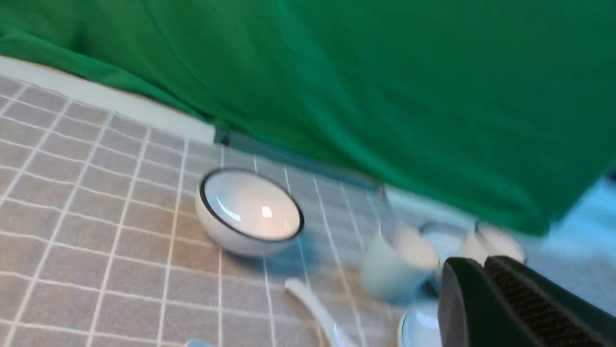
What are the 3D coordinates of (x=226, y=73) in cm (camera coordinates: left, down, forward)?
(11.9, -15.1, 62.7)

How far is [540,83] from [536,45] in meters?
0.067

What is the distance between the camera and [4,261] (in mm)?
328

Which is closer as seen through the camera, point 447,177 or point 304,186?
point 304,186

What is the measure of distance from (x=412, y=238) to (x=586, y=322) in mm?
408

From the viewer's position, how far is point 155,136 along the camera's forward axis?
21.81 inches

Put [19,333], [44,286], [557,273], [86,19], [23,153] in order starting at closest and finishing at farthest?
1. [19,333]
2. [44,286]
3. [23,153]
4. [86,19]
5. [557,273]

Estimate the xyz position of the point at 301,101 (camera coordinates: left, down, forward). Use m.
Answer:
(0.012, -0.115, 0.649)

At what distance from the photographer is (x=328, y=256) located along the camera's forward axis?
510 millimetres

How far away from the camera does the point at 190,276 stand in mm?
395

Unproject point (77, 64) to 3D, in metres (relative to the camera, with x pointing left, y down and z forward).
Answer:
(0.308, -0.152, 0.581)

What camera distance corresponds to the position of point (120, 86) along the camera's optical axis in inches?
23.80

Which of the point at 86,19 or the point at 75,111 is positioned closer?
the point at 75,111

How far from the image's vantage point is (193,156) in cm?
55.3

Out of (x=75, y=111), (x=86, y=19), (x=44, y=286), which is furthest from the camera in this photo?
(x=86, y=19)

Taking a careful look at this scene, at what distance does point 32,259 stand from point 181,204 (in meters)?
0.155

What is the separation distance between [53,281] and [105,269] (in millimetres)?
39

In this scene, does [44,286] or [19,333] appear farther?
[44,286]

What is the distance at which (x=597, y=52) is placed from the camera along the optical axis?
67.2 cm

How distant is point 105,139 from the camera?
1.651ft

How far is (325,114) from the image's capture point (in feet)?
2.197

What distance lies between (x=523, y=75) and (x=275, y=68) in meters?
0.388

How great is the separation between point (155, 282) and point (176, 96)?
0.344 metres
